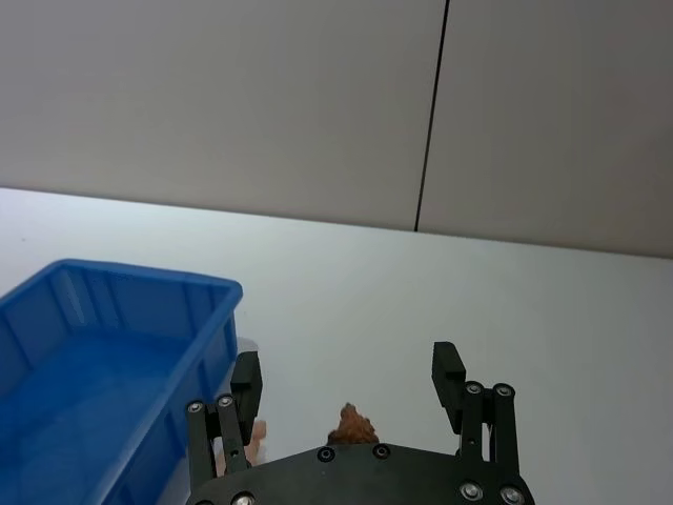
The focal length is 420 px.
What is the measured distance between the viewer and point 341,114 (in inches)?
21.01

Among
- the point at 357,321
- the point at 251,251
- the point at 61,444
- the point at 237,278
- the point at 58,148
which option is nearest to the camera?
the point at 61,444

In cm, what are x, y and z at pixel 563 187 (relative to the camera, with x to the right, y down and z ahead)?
(29.3, -8.4, 52.8)

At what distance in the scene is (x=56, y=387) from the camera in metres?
0.334

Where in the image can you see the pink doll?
[258, 429]

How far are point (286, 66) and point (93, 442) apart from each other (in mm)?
444

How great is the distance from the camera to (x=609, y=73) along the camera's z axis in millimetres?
452

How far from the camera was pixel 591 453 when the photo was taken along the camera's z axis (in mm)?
306

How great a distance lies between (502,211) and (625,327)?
203 mm

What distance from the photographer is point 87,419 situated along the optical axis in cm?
31.3

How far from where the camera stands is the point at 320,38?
49.2 cm

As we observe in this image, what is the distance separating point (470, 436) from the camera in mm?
135

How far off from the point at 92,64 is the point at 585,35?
0.604 meters

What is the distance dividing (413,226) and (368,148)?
0.132m

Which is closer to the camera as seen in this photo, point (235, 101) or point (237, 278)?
point (237, 278)

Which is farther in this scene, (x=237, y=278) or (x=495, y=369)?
(x=237, y=278)

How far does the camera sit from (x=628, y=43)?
0.436 meters

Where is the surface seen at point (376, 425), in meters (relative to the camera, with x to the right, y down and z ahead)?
(0.033, 0.135, 0.322)

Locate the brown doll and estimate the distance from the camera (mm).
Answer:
(353, 425), 231 mm
